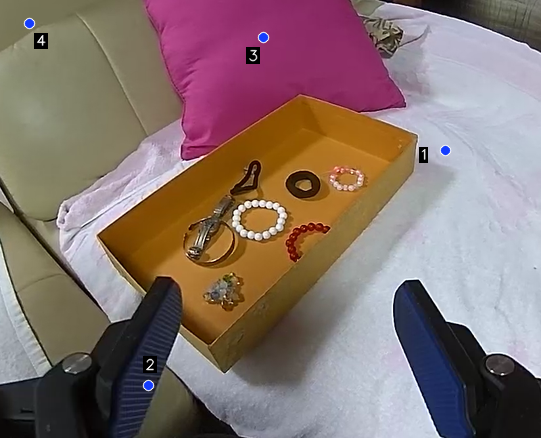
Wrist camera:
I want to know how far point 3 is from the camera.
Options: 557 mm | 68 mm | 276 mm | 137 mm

557 mm

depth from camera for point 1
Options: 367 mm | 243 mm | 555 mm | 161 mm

555 mm

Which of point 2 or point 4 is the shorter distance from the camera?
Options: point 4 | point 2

point 2

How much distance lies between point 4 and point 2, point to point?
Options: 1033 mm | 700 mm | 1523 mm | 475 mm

700 mm

